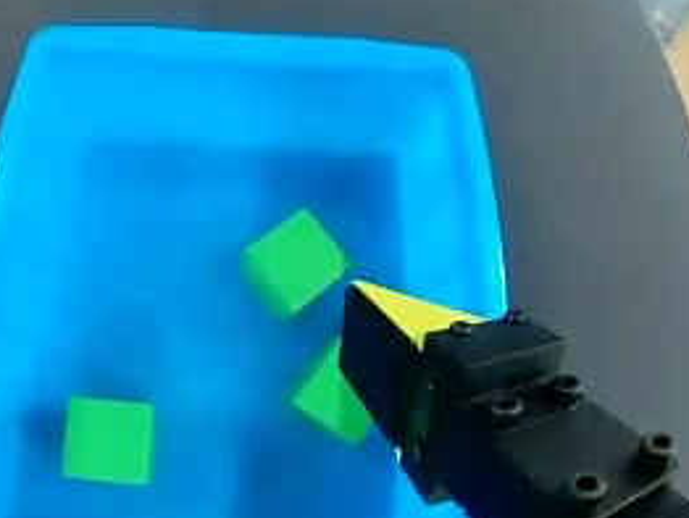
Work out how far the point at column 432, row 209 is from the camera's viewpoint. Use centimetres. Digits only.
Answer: 22.3
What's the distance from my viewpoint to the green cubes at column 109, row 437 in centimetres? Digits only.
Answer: 17.3
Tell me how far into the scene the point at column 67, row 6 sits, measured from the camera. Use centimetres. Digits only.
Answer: 25.6
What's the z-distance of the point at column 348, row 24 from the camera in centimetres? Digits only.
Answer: 29.0
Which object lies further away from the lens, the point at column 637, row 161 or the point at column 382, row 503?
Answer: point at column 637, row 161
